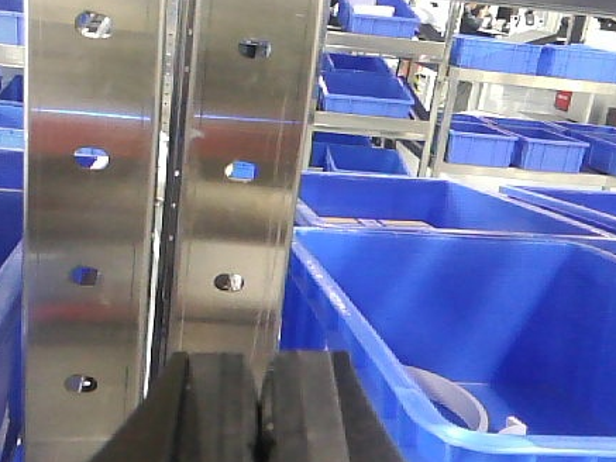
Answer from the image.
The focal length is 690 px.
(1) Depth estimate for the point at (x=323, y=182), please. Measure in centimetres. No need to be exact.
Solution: 119 centimetres
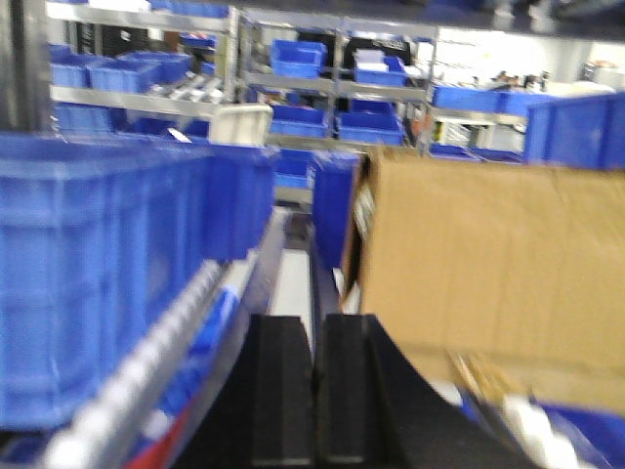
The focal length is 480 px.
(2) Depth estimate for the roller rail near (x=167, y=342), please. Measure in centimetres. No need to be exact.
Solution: 47 centimetres
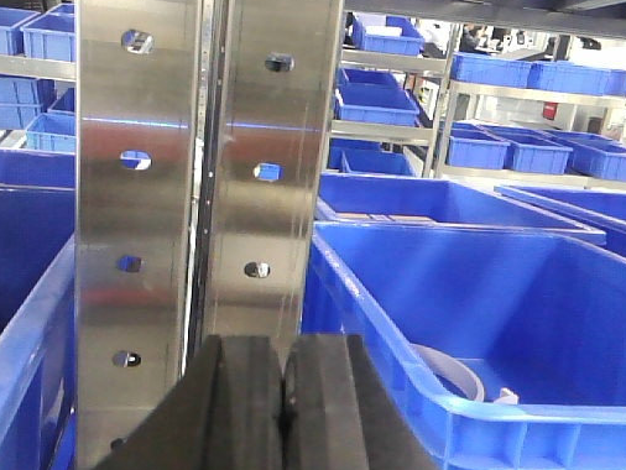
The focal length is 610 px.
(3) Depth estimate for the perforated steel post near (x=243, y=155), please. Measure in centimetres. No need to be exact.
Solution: 27 centimetres
